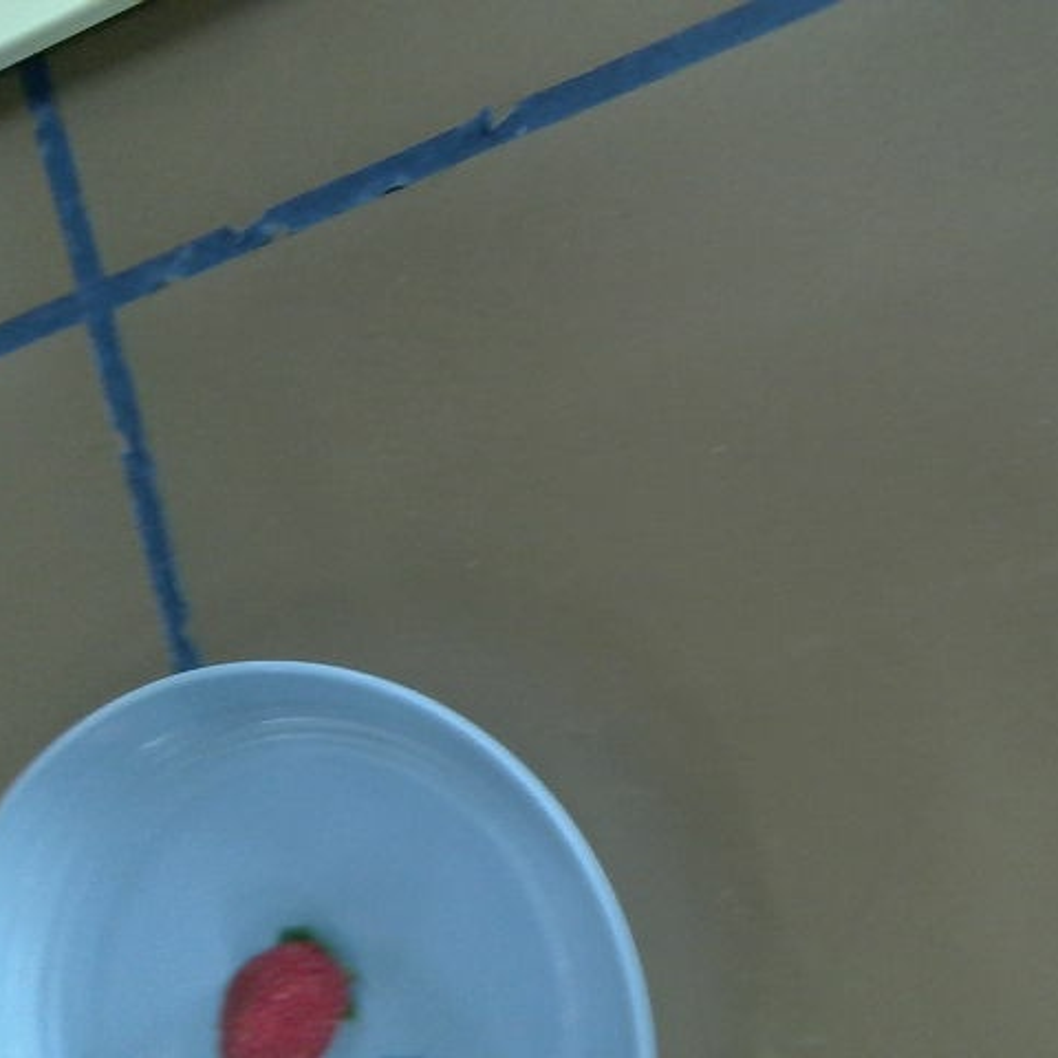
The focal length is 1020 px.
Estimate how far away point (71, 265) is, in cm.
30.4
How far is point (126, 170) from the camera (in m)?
0.30
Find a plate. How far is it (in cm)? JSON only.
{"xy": [241, 803], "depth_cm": 28.1}
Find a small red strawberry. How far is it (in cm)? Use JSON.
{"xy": [289, 997], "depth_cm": 26.2}
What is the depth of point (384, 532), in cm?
28.3
